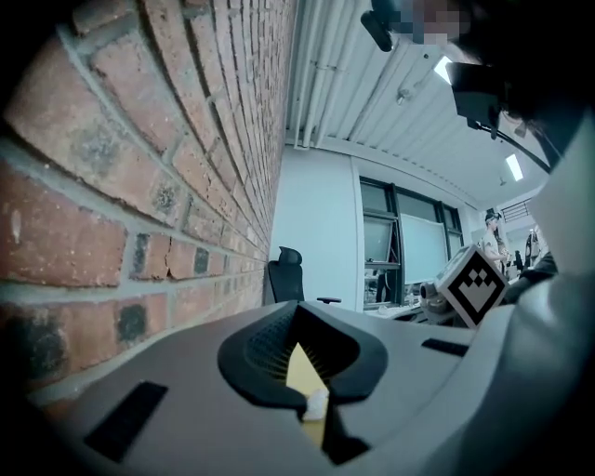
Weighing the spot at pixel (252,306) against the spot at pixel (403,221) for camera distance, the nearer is the spot at pixel (252,306).
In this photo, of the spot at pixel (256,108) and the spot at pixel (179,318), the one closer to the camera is the spot at pixel (179,318).
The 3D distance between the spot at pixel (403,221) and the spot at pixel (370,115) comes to 1.84 m.
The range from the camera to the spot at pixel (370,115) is 1.39 m.
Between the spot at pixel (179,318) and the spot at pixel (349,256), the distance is 1.67 m.
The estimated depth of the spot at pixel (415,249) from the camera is 2.10 m.
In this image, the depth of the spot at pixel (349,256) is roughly 1.60 m.
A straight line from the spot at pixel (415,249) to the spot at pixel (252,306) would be 2.81 m long.
